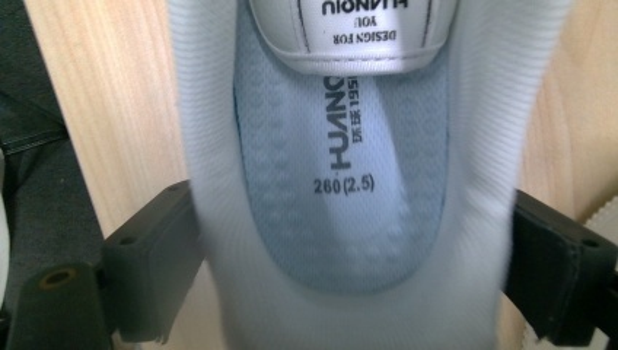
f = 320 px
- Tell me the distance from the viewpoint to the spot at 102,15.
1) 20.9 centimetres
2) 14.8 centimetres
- 2) 14.8 centimetres
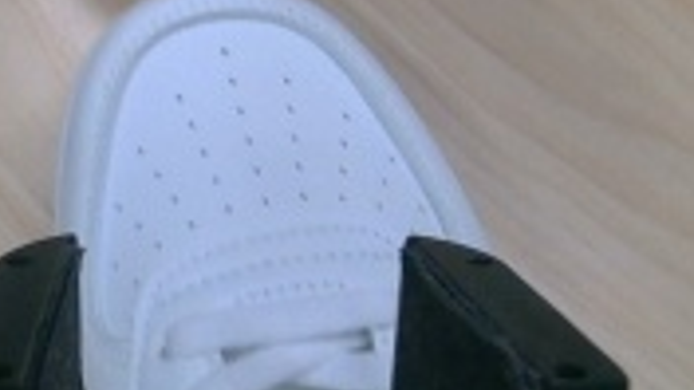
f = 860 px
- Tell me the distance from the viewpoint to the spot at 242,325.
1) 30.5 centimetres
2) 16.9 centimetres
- 2) 16.9 centimetres
